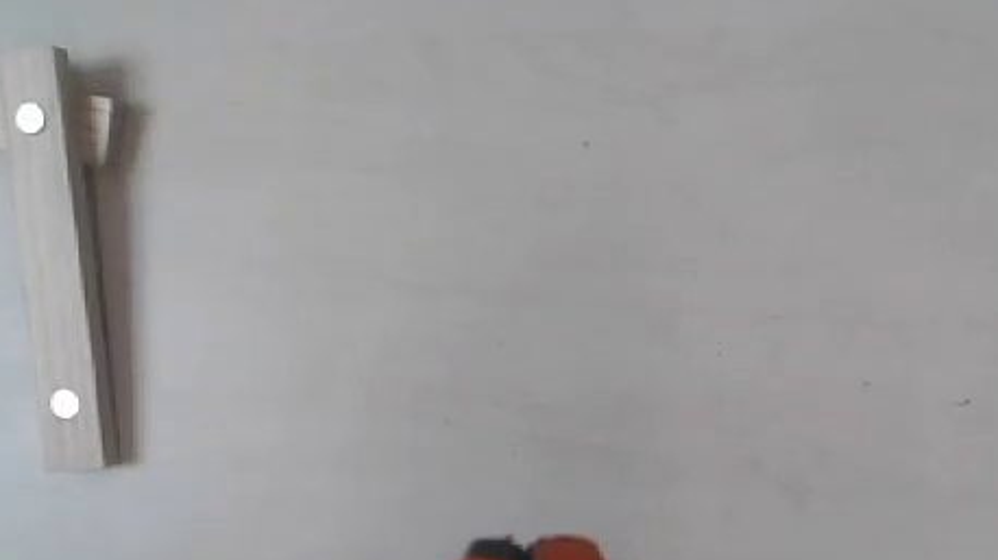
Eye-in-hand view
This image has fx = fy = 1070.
Depth reading at the slat at (64, 301)?
Answer:
281 mm
Let me know the length of the slat at (64, 301).
Answer:
110 mm
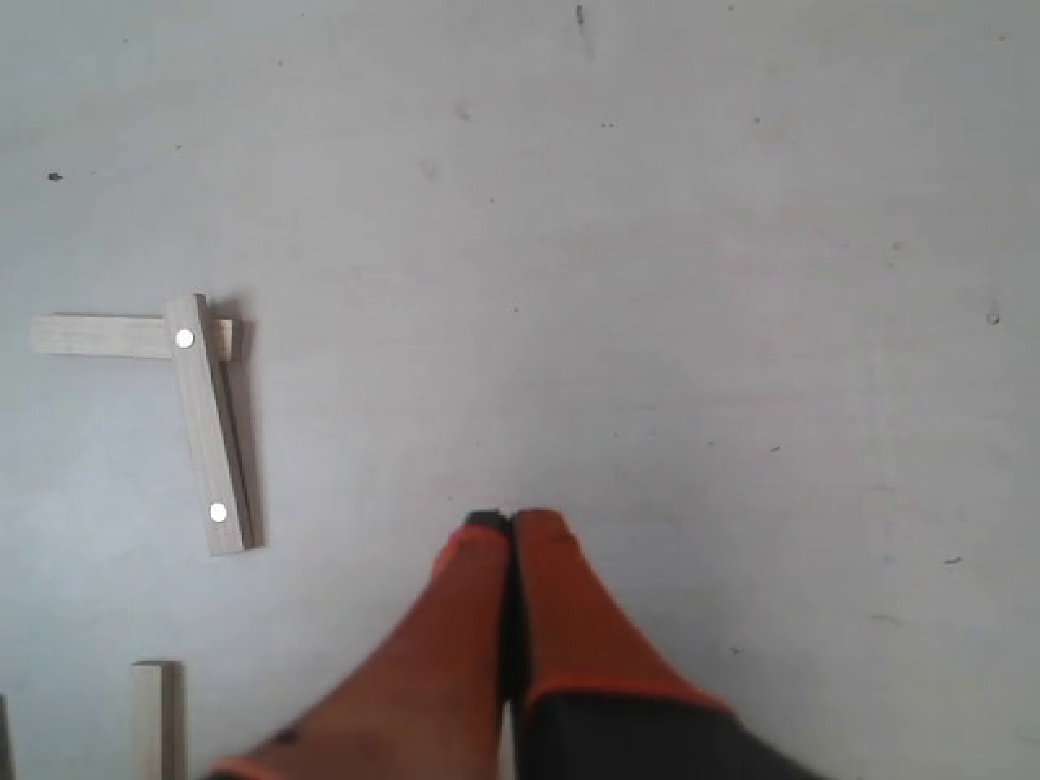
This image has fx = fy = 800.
Depth reading at the slat at (203, 394)?
Answer:
337 mm
